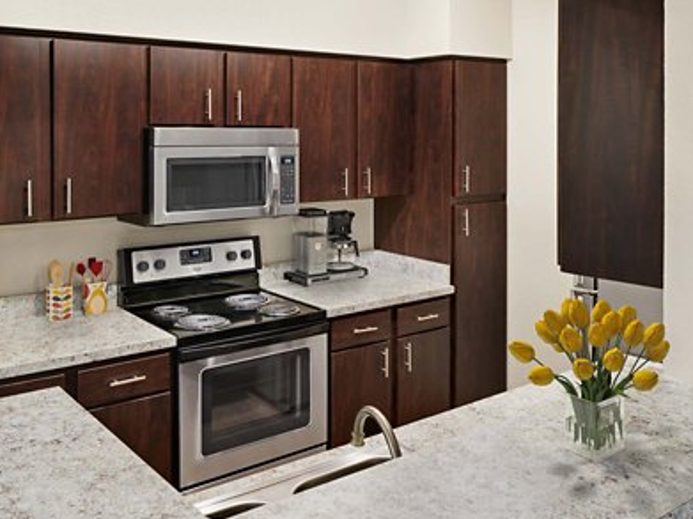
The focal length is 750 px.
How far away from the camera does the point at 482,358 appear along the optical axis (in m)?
4.33

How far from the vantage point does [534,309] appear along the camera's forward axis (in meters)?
4.42

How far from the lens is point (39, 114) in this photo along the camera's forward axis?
2951mm

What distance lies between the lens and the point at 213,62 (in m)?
3.44

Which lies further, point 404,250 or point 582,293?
point 404,250

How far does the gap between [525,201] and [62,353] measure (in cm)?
273

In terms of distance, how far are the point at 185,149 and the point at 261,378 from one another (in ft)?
3.49

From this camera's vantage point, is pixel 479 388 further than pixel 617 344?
Yes

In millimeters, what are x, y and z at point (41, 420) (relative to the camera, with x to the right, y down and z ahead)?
(-549, 290, 1309)

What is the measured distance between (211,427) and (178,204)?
3.24ft

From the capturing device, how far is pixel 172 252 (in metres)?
3.63

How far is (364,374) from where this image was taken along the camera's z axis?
3728 millimetres

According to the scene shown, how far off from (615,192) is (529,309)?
8.97 feet

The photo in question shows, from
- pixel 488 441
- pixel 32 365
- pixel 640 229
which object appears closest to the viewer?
pixel 488 441

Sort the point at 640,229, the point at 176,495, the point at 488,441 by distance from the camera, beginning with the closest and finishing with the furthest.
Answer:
the point at 176,495
the point at 488,441
the point at 640,229

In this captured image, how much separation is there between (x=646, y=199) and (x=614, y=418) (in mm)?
620

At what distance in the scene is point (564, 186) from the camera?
1.86 m

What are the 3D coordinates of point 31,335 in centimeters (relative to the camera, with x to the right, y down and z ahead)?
(-127, 31, 293)

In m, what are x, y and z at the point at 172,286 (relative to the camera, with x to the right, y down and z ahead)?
(-0.85, 0.13, 3.62)

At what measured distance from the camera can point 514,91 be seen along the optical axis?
4325 millimetres

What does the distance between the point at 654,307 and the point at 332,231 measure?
8.35 ft

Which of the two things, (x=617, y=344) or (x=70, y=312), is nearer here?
(x=617, y=344)

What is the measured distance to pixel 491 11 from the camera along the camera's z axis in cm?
421
